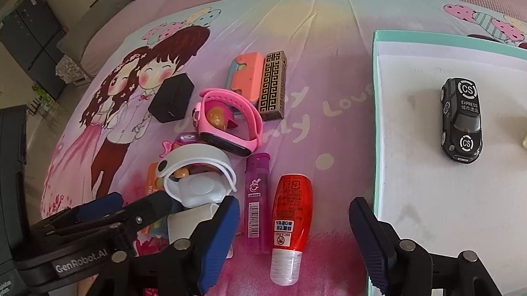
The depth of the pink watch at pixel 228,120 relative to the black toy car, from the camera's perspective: farther.
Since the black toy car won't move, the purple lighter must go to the right in the image to meet it.
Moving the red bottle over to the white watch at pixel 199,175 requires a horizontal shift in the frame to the left.
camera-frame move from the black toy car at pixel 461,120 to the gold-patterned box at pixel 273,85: 13.9 cm to the left, 3.7 cm up and 7.9 cm forward
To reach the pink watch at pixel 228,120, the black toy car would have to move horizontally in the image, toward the left.
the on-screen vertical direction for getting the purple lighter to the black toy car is up
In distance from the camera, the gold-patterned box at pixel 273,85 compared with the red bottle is farther.
